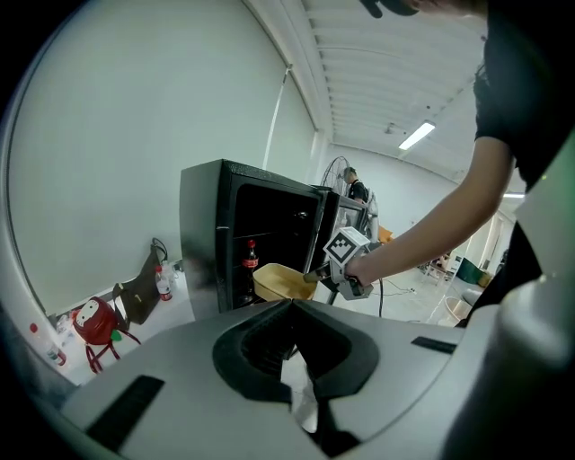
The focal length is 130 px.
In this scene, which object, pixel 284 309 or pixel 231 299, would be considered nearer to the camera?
pixel 284 309

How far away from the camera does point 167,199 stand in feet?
2.008

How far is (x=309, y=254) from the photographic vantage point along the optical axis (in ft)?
1.723

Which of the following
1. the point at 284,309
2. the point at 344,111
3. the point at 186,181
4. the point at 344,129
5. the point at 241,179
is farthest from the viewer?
the point at 344,129

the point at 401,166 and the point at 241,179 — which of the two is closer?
the point at 241,179

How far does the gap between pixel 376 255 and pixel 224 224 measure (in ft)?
1.020

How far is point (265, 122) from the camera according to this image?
3.839 ft

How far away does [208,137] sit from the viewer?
0.723 m

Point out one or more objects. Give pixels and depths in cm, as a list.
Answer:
- container (278, 280): 41.1 cm

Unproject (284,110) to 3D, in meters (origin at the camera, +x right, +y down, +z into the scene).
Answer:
(-0.075, -1.542, 1.391)

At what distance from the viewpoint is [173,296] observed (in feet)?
1.950

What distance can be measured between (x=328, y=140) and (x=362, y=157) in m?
1.082

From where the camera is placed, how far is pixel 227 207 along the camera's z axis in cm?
21.5

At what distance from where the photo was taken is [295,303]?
9.9 centimetres

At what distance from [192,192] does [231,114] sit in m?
0.971

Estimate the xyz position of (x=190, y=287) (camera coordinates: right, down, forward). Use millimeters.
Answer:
(-383, 217, 433)

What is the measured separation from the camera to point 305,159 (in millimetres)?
2652

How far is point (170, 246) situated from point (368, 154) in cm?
452.9
